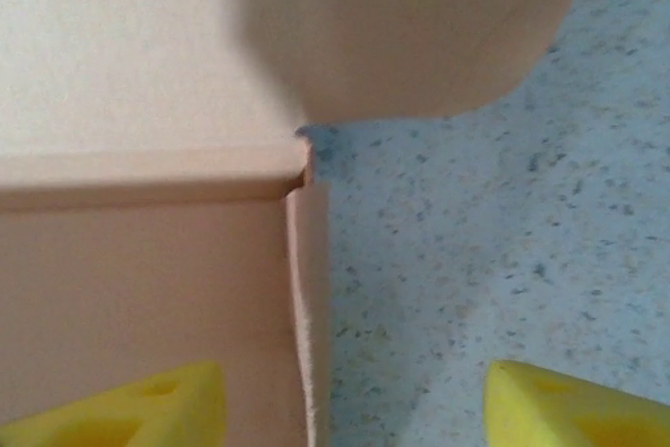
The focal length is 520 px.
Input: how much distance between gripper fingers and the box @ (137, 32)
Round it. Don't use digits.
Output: four inches
